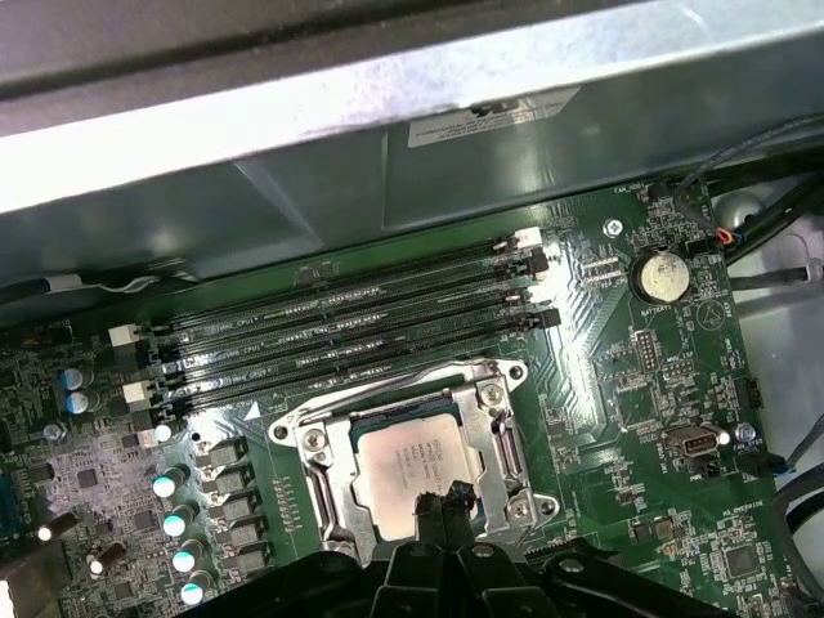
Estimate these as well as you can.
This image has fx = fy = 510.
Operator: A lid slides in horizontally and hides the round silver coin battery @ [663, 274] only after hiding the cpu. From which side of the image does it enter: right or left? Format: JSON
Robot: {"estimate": "left"}
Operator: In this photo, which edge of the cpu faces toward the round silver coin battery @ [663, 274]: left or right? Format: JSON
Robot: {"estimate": "right"}
